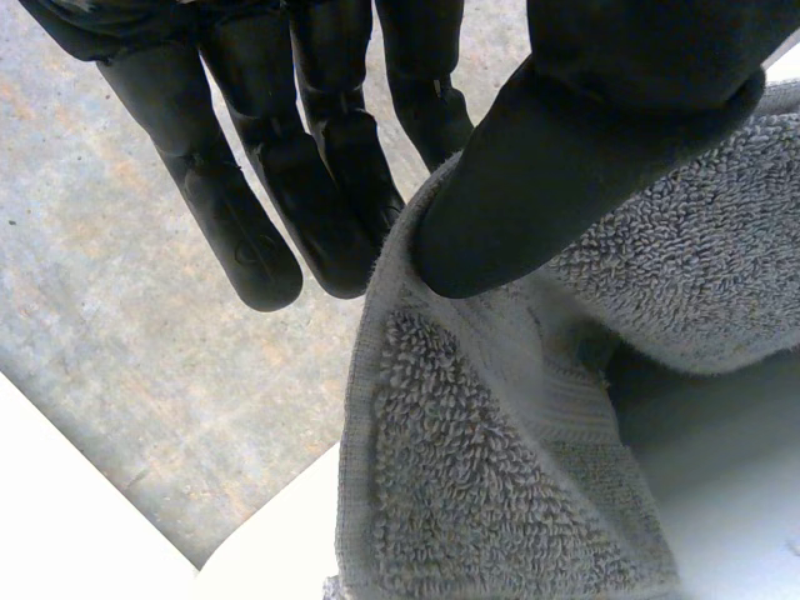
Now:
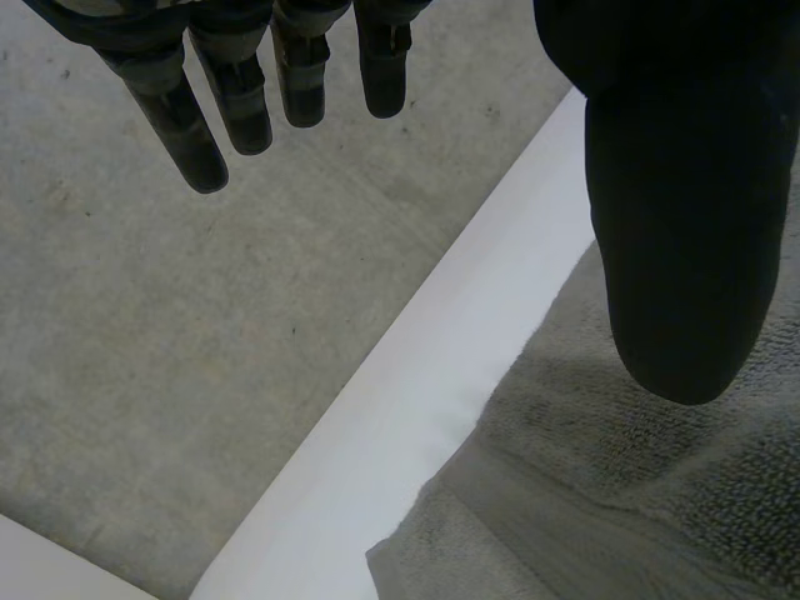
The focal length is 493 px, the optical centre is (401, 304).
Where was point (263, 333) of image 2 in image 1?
[328, 326]
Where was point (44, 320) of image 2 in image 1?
[140, 272]
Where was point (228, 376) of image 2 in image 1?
[288, 360]
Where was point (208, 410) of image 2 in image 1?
[263, 387]
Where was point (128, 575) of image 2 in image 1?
[158, 523]
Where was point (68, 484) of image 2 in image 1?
[126, 425]
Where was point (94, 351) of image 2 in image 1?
[176, 310]
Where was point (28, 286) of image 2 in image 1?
[134, 239]
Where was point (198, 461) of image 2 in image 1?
[243, 433]
